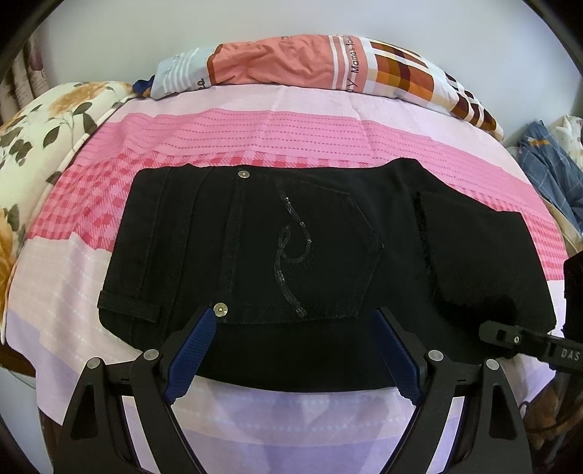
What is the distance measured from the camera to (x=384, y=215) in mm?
197

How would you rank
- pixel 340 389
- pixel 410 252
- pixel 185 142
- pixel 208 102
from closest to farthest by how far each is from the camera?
1. pixel 340 389
2. pixel 410 252
3. pixel 185 142
4. pixel 208 102

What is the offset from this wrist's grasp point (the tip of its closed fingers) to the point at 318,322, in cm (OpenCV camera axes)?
(1.8, 1.7, 1.5)

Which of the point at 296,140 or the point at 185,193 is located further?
the point at 296,140

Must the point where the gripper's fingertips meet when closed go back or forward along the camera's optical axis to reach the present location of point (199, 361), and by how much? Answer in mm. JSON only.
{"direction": "back", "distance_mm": 43}

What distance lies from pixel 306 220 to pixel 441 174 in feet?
0.83

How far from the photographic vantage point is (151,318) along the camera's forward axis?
0.392ft

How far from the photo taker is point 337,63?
1.160ft

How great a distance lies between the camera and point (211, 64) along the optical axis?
1.118ft

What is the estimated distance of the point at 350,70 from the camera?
1.180 ft

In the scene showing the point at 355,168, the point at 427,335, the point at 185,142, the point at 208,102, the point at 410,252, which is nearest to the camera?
the point at 427,335

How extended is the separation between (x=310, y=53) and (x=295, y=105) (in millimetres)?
174

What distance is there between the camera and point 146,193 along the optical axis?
0.16 m

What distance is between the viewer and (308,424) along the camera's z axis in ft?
0.38

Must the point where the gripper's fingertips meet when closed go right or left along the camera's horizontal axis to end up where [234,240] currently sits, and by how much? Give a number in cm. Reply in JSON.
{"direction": "left", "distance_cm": 4.2}

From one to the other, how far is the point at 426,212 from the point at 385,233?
6.5 cm

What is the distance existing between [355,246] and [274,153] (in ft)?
0.53

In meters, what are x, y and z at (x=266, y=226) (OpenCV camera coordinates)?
(-0.020, -0.015, 0.168)

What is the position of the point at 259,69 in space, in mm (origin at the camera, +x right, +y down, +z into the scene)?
(-72, -389, 377)

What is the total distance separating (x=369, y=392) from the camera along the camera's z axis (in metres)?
0.13

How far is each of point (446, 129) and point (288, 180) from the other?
46.4 cm

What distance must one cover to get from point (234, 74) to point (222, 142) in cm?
27.3

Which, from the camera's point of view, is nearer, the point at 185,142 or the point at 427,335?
the point at 427,335

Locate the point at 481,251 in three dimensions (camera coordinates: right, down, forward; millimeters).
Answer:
(215, 6, 188)

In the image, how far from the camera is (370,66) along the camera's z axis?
349 millimetres

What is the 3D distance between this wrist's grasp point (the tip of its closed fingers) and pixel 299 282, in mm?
28
